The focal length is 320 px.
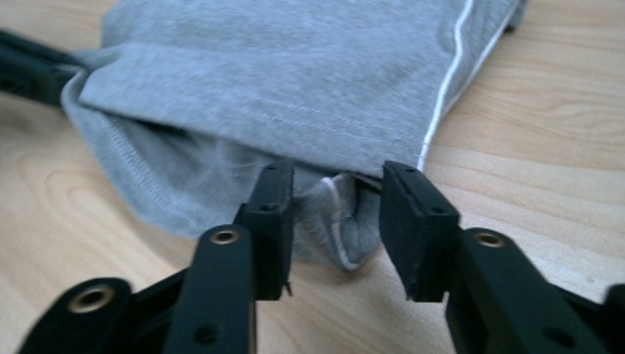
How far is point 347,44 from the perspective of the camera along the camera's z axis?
0.493ft

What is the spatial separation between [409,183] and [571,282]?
0.272ft

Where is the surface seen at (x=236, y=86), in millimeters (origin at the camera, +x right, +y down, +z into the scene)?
(-32, -39, 137)

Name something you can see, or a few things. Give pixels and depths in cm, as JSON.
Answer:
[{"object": "garment", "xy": [295, 73], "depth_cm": 13.8}]

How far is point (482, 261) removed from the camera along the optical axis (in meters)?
0.060

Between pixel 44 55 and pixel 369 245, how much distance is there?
0.646ft

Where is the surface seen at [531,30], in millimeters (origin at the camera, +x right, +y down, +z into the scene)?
(129, -86, 186)

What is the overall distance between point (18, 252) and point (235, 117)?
0.425ft

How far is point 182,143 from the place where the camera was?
0.146 meters

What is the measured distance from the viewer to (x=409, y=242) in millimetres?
76

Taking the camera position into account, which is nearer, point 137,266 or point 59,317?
point 59,317

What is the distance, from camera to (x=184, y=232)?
127 millimetres

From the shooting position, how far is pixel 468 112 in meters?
0.160

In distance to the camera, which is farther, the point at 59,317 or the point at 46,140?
the point at 46,140

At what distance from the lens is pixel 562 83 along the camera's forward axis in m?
0.162

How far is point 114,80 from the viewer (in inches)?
6.28
